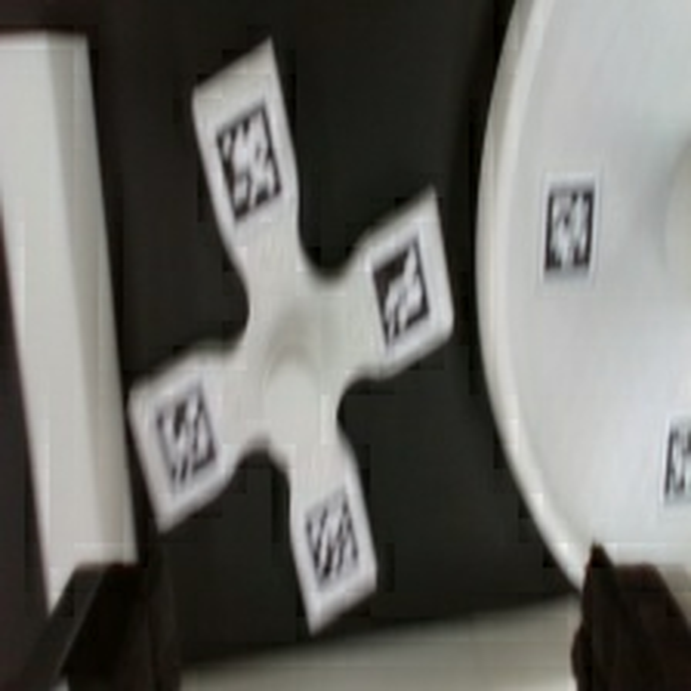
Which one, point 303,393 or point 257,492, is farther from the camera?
point 257,492

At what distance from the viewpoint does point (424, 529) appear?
0.734 feet

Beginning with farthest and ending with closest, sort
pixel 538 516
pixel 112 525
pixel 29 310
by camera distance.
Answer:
pixel 538 516 > pixel 112 525 > pixel 29 310

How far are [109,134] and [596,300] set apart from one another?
20.2cm

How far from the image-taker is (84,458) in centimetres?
17.2

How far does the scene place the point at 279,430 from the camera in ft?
0.552

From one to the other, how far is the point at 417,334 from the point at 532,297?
0.169 feet

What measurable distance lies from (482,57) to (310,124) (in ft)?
0.228

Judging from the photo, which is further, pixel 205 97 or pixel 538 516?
pixel 538 516

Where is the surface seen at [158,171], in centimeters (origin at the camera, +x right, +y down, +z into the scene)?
(-7.4, -3.7, 18.8)

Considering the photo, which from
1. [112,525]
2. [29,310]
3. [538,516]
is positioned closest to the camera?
[29,310]

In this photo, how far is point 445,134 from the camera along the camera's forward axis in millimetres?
196

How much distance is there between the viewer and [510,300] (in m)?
0.204

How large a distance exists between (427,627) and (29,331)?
0.177 m

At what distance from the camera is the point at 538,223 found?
202 mm

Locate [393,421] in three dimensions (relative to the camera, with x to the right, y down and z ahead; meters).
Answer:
(0.019, 0.020, 0.214)

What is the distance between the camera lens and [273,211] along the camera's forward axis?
7.19 inches

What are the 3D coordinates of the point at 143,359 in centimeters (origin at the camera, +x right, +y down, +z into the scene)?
(-8.4, 0.4, 19.9)

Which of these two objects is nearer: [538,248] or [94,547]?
[94,547]

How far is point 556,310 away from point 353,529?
4.03 inches

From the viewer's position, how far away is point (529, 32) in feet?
0.576

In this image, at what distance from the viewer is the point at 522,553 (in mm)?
230

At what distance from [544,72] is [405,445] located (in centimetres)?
10.3
